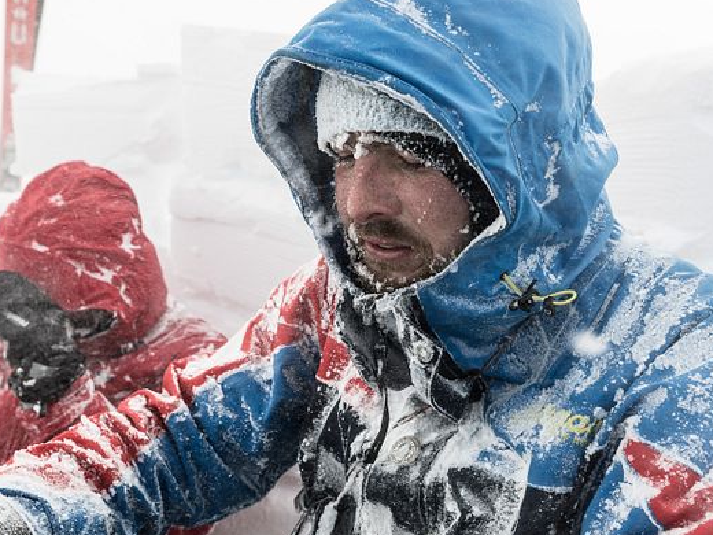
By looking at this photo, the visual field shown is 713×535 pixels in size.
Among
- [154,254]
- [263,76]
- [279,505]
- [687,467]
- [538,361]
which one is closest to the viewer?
[687,467]

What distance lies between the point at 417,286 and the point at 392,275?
8 cm

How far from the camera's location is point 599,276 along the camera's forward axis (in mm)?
1082

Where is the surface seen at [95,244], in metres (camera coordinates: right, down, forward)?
(-0.68, -0.06, 2.05)

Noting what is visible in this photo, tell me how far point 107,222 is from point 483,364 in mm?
1336

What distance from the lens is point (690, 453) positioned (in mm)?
900

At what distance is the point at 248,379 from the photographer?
1401mm

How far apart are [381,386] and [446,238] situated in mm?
250

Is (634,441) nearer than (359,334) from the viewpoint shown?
Yes

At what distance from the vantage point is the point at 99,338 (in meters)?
2.00

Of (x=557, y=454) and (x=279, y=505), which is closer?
(x=557, y=454)

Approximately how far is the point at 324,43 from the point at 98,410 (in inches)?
45.2

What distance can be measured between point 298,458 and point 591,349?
551 millimetres

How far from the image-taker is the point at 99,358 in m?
2.03

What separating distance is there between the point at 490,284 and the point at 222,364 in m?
0.60

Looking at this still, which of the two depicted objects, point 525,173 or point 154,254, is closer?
point 525,173

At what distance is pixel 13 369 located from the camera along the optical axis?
185cm

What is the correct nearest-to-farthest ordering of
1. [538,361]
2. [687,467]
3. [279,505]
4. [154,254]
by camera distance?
[687,467]
[538,361]
[279,505]
[154,254]

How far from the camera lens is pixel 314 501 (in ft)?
4.20

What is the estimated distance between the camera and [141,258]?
211 centimetres

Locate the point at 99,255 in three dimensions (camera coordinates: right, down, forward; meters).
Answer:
(-0.67, -0.03, 2.05)

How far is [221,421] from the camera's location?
1.39 m

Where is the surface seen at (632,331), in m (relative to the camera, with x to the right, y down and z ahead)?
(0.35, 0.08, 1.02)
